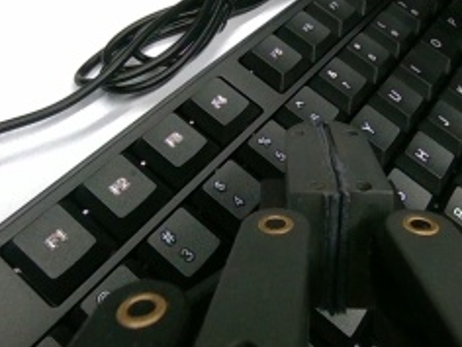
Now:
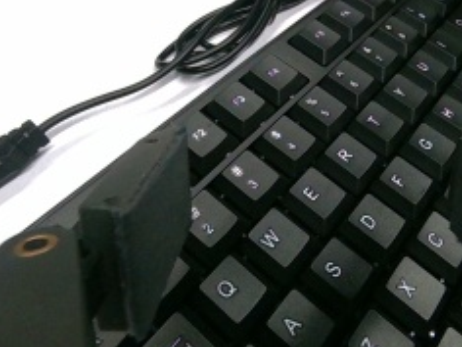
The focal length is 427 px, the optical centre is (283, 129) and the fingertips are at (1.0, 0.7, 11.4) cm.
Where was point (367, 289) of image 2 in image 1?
out of view
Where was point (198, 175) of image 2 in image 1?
[117, 241]
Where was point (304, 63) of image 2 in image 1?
[258, 89]
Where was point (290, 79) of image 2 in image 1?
[240, 111]
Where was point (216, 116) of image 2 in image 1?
[145, 158]
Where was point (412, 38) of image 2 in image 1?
[383, 60]
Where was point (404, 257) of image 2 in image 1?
out of view
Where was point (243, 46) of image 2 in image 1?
[187, 59]
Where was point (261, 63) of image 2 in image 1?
[204, 89]
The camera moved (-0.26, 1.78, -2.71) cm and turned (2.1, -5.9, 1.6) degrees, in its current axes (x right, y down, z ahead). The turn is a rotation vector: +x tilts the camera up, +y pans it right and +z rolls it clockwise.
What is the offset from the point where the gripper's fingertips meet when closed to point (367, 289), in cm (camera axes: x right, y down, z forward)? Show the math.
Same point in image 1: out of view, so can't triangulate
Estimated depth ≈ 11.8 cm
Right of the camera = (x - centre x) · depth / focal length = (367 - 283) · 11.8 / 427 = 2.3 cm
Down from the camera = (y - centre y) · depth / focal length = (289 - 129) · 11.8 / 427 = 4.4 cm
Offset = (right, down, depth) - fingertips = (2.3, 4.4, 11.8) - (1.0, 0.7, 11.4) = (1.3, 3.7, 0.4) cm
If I closed now, would that point be between the fingertips? no
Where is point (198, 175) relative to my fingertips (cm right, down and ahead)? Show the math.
Same point in image 1: (117, 241)
Lens distortion: small
Corrected for the turn = (117, 241) rotated by (-2.1, 5.9, -1.6) degrees = (168, 258)
Shift in y = 258 - 175 = 83 px
Pixels from centre = 258 - 129 = 129 px
Depth = (focal length · move down - pixels from centre · move ahead) / shift = (427 · 1.78 - 129 · (-2.71)) / 83 = (760.06 - (-349.59)) / 83 = 1109.65 / 83 = 13.4 cm
Right of the camera = (x - centre x) · depth / focal length = (198 - 283) · 13.4 / 427 = -2.7 cm
Down from the camera = (y - centre y) · depth / focal length = (175 - 129) · 13.4 / 427 = 1.4 cm
Offset = (right, down, depth) - fingertips = (-2.7, 1.4, 13.4) - (1.0, 0.7, 11.4) = (-3.7, 0.7, 2.0) cm
If I closed now, would that point be between the fingertips? no
